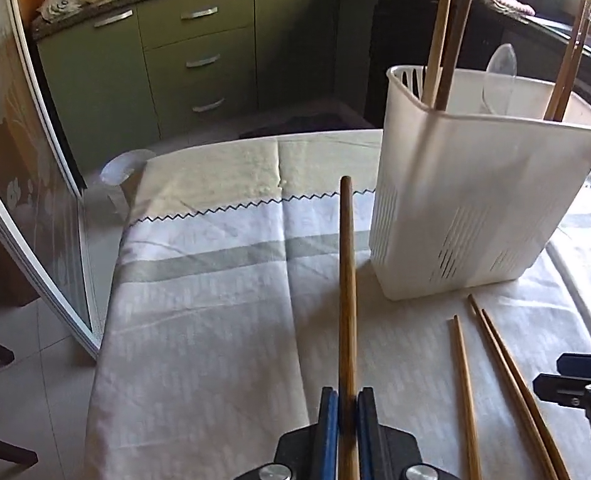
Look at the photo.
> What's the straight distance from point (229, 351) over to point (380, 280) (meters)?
0.120 m or so.
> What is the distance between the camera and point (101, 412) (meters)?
I'd say 0.221 m.
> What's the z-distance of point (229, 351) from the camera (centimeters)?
Around 25.2 cm.
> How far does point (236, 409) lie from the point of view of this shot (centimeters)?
Point (236, 409) sits about 22.3 cm away.
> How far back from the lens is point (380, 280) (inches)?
Somewhere near 10.9 in.
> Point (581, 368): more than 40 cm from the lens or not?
No
